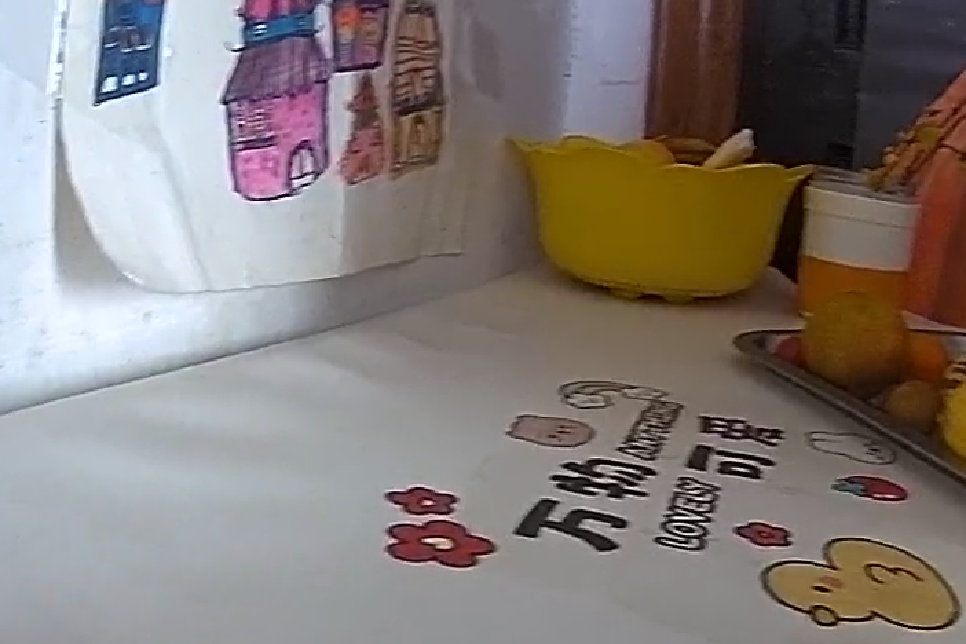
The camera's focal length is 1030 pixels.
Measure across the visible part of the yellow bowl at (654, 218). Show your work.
Physical size ≈ 17.3 cm
Edges: (535, 222), (784, 217)
Size in the image = √((784 − 535)² + (222 − 217)²) = 249 px
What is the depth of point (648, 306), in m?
0.672
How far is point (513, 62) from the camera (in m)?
0.699
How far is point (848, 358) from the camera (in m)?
0.465
